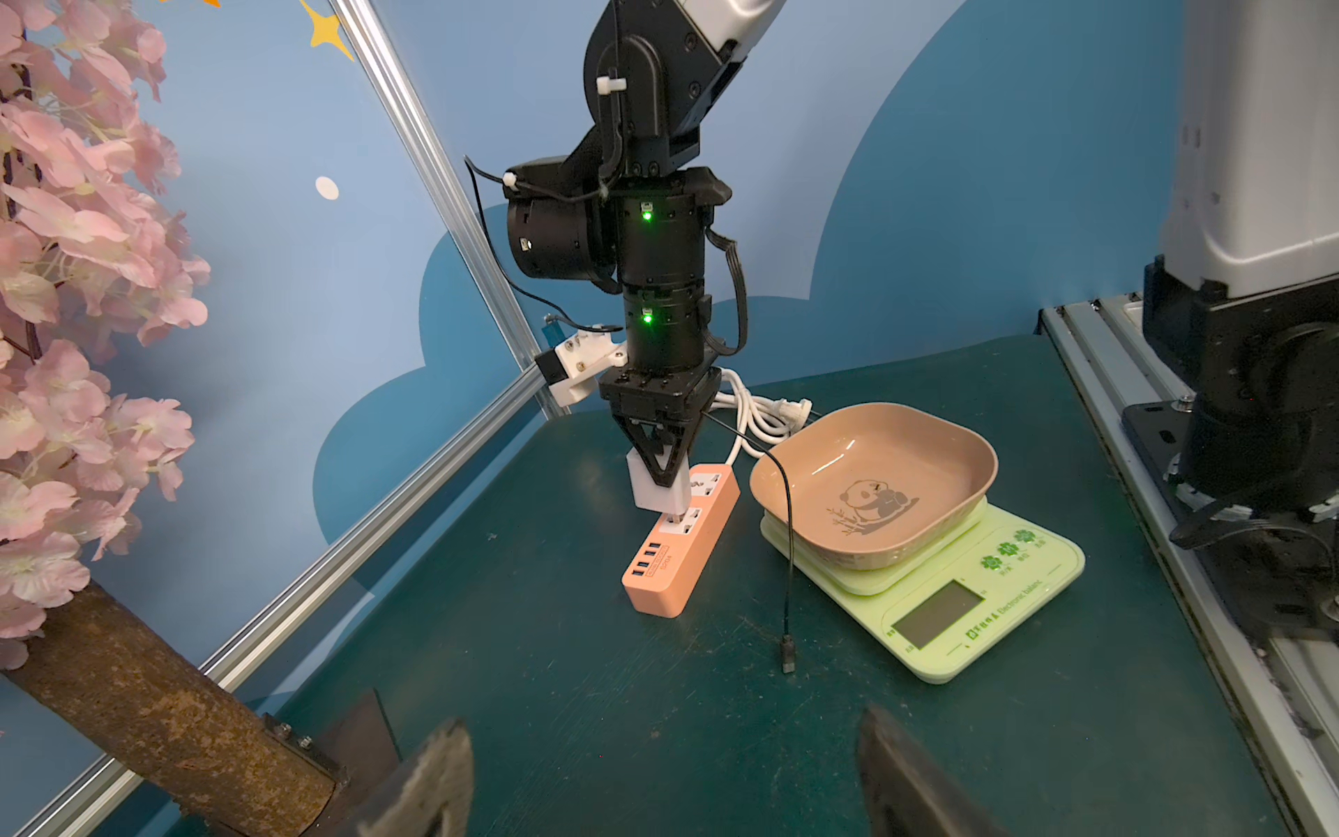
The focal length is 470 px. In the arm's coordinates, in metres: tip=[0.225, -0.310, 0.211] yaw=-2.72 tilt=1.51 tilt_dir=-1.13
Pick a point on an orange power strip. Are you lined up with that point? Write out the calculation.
Orange power strip: at (651, 587)
Where the gripper would land if lowered vertically: below the picture
Offset right in the picture ≈ -0.067 m
Offset up in the picture ≈ 0.210 m
Picture right, in the arm's axes = (cos(yaw), sin(yaw)) = (cos(-2.72), sin(-2.72)) = (-0.912, -0.409)
Picture up, in the arm's axes = (-sin(yaw), cos(yaw)) = (0.409, -0.912)
Move = offset right × picture right + offset up × picture up = -0.067 × (-0.912, -0.409) + 0.210 × (0.409, -0.912) = (0.147, -0.164) m
Target = tip + move = (0.225, -0.310) + (0.147, -0.164) = (0.372, -0.474) m
Length of the move = √(0.147² + (-0.164)²) = 0.220 m
Lined up (within 0.02 m)? 0.220 ≥ 0.02, so no
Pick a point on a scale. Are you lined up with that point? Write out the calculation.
Scale: at (1000, 580)
Where the gripper would land if lowered vertically: below the picture
Offset right in the picture ≈ 0.156 m
Offset up in the picture ≈ 0.152 m
Picture right, in the arm's axes = (cos(yaw), sin(yaw)) = (cos(-2.72), sin(-2.72)) = (-0.912, -0.409)
Picture up, in the arm's axes = (-sin(yaw), cos(yaw)) = (0.409, -0.912)
Move = offset right × picture right + offset up × picture up = 0.156 × (-0.912, -0.409) + 0.152 × (0.409, -0.912) = (-0.080, -0.202) m
Target = tip + move = (0.225, -0.310) + (-0.080, -0.202) = (0.145, -0.512) m
Length of the move = √((-0.080)² + (-0.202)²) = 0.217 m
Lined up (within 0.02 m)? 0.217 ≥ 0.02, so no
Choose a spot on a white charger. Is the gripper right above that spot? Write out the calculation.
White charger: at (656, 496)
Where the gripper would land if lowered vertically: below the picture
Offset right in the picture ≈ -0.050 m
Offset up in the picture ≈ 0.269 m
Picture right, in the arm's axes = (cos(yaw), sin(yaw)) = (cos(-2.72), sin(-2.72)) = (-0.912, -0.409)
Picture up, in the arm's axes = (-sin(yaw), cos(yaw)) = (0.409, -0.912)
Move = offset right × picture right + offset up × picture up = -0.050 × (-0.912, -0.409) + 0.269 × (0.409, -0.912) = (0.156, -0.225) m
Target = tip + move = (0.225, -0.310) + (0.156, -0.225) = (0.381, -0.535) m
Length of the move = √(0.156² + (-0.225)²) = 0.274 m
Lined up (within 0.02 m)? 0.274 ≥ 0.02, so no
